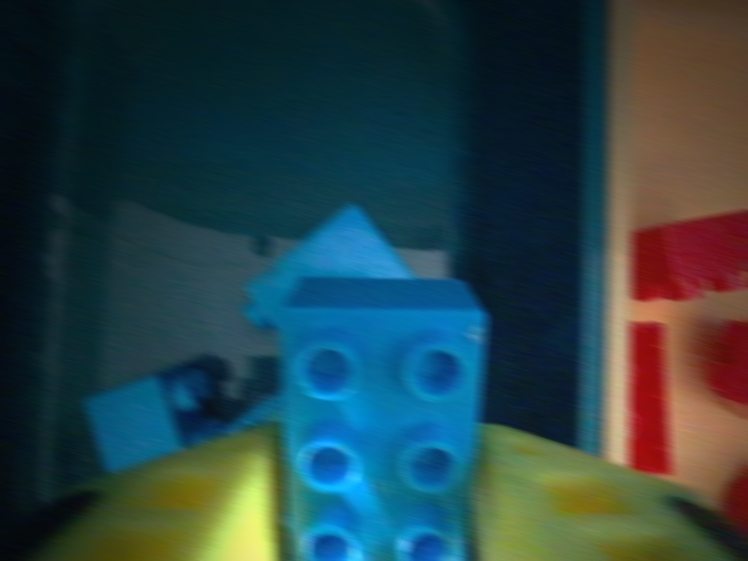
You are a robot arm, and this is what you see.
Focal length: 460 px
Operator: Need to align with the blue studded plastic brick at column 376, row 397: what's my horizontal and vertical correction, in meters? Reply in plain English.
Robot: To aim the arm at the blue studded plastic brick at column 376, row 397, jog it 0.001 metres left and 0.023 metres up.
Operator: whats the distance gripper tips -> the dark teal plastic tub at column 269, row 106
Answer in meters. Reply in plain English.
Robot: The gap between the jaw tips and the dark teal plastic tub at column 269, row 106 is about 0.122 metres.
